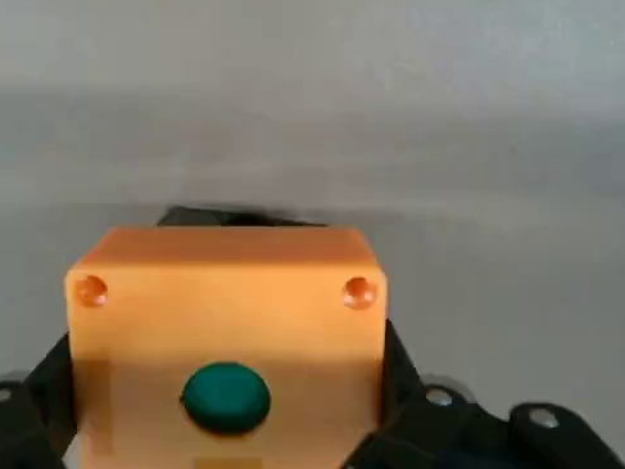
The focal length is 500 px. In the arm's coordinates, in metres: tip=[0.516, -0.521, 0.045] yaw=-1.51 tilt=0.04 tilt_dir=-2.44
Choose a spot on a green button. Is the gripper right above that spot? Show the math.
Green button: at (225, 393)
Spot straight below the gripper: (237, 330)
Error right in the picture ≈ -0.001 m
Error up in the picture ≈ 0.002 m
Picture right, in the arm's axes = (cos(yaw), sin(yaw)) = (cos(-1.51), sin(-1.51)) = (0.061, -0.998)
Picture up, in the arm's axes = (-sin(yaw), cos(yaw)) = (0.998, 0.061)
Move = error right * picture right + error up * picture up = -0.001 * (0.061, -0.998) + 0.002 * (0.998, 0.061) = (0.002, 0.001) m
Target = tip + move = (0.516, -0.521) + (0.002, 0.001) = (0.518, -0.520) m
Length of the move = sqrt(0.002^2 + 0.001^2) = 0.002 m
Lined up (within 0.02 m)? 0.002 < 0.02, so yes
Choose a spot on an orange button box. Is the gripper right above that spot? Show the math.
Orange button box: at (225, 316)
Spot straight below the gripper: (237, 330)
Error right in the picture ≈ -0.001 m
Error up in the picture ≈ 0.022 m
Picture right, in the arm's axes = (cos(yaw), sin(yaw)) = (cos(-1.51), sin(-1.51)) = (0.061, -0.998)
Picture up, in the arm's axes = (-sin(yaw), cos(yaw)) = (0.998, 0.061)
Move = error right * picture right + error up * picture up = -0.001 * (0.061, -0.998) + 0.022 * (0.998, 0.061) = (0.022, 0.002) m
Target = tip + move = (0.516, -0.521) + (0.022, 0.002) = (0.538, -0.519) m
Length of the move = sqrt(0.022^2 + 0.002^2) = 0.022 m
Lined up (within 0.02 m)? 0.022 >= 0.02, so no
